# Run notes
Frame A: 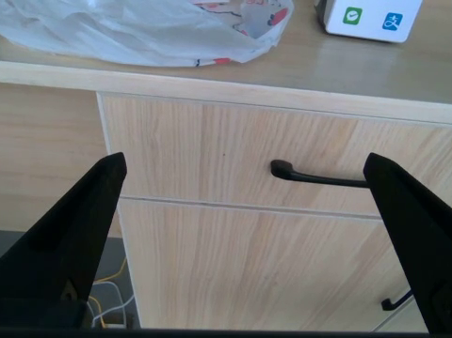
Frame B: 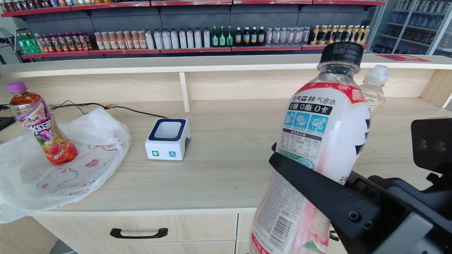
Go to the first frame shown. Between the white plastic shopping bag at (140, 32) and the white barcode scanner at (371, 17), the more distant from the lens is the white barcode scanner.
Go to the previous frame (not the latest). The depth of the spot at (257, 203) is 14.8 inches.
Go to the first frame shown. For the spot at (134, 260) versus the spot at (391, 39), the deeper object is the spot at (134, 260).
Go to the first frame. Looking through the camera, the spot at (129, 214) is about 14.3 inches away.
